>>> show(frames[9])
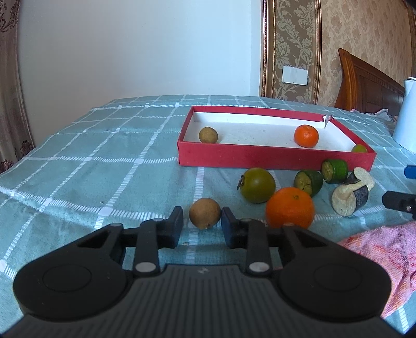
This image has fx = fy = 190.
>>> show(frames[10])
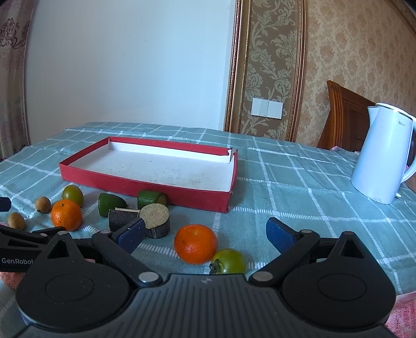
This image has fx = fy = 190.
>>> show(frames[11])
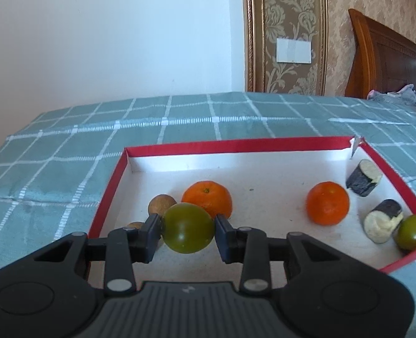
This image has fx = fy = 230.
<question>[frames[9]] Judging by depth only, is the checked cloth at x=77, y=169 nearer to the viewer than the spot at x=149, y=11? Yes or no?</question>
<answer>Yes</answer>
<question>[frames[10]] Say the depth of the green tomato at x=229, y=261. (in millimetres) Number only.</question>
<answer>164</answer>
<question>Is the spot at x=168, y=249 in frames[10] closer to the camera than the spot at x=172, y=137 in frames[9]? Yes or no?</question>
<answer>Yes</answer>
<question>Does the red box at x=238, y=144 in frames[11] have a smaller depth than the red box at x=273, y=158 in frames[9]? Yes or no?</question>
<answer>No</answer>
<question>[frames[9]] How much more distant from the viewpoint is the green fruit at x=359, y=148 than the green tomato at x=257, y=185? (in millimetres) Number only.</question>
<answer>66</answer>
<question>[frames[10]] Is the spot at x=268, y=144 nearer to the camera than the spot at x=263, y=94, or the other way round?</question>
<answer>spot at x=268, y=144</answer>
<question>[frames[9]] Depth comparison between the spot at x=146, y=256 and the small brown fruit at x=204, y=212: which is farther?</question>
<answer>small brown fruit at x=204, y=212</answer>
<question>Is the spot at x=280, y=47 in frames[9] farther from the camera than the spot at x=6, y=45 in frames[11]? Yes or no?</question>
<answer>Yes</answer>
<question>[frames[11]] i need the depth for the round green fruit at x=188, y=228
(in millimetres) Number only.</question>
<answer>135</answer>
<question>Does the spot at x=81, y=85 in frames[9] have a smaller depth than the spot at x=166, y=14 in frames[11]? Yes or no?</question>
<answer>No</answer>
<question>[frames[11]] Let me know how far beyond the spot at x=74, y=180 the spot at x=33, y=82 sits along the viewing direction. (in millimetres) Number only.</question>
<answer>308</answer>
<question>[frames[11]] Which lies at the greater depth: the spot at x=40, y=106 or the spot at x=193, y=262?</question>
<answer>spot at x=40, y=106</answer>
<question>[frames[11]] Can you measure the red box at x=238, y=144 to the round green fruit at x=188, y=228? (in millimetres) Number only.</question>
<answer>164</answer>
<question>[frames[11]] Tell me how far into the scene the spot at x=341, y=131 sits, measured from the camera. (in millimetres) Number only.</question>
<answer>385</answer>
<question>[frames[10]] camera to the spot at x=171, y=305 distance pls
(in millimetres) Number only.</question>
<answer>43</answer>
